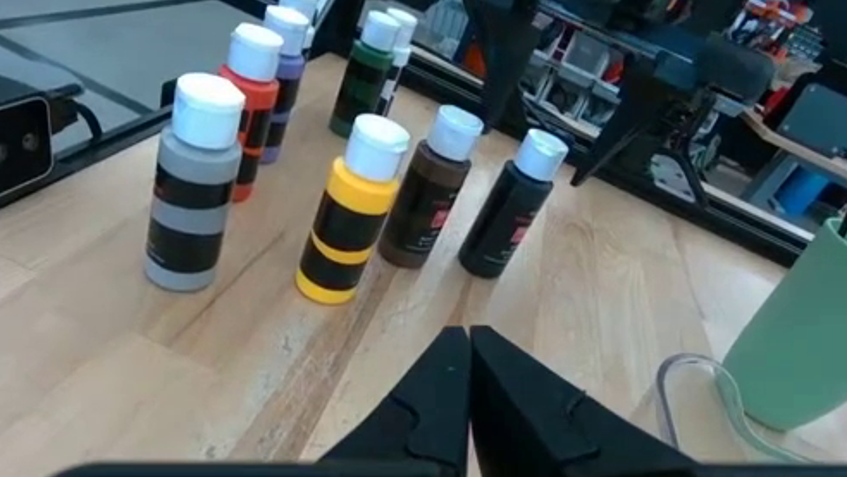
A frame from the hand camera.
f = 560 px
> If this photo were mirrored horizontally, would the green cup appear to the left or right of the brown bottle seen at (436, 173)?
Left
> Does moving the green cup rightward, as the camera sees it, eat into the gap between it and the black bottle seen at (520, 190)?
No
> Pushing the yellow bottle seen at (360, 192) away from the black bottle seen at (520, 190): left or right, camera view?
Left
